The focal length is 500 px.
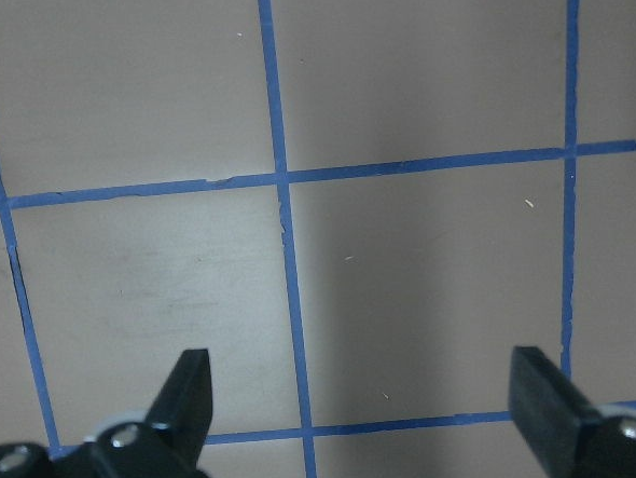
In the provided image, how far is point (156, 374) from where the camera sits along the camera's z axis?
46.0 centimetres

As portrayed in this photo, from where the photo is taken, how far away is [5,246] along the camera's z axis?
1.433 feet

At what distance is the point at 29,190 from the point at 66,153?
4.6 cm

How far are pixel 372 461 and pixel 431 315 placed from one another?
15.4 centimetres

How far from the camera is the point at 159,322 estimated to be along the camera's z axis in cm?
45.0

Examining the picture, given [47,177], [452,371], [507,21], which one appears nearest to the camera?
[507,21]

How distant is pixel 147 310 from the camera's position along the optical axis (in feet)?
1.468

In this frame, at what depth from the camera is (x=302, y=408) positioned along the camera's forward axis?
466mm

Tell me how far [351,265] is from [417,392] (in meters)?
0.134

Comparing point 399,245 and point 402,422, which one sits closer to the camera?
point 399,245

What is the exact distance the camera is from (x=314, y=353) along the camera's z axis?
0.454m

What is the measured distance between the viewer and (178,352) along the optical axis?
1.494 ft

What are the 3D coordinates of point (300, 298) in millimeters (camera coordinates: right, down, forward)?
(-16, 52, 443)

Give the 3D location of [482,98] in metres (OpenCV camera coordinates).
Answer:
(0.133, -0.113, 0.406)

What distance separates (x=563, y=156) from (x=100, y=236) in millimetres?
395

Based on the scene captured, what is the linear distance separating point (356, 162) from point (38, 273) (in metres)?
0.292

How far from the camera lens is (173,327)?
0.451 m

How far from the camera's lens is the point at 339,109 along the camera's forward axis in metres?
0.409

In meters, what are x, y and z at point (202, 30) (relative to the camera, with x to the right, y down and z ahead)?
(-0.091, -0.164, 0.398)

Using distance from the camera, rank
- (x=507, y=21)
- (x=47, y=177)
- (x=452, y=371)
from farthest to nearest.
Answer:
(x=452, y=371), (x=47, y=177), (x=507, y=21)

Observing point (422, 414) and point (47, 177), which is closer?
point (47, 177)

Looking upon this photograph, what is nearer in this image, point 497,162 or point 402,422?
point 497,162

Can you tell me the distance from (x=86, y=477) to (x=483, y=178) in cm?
38.3
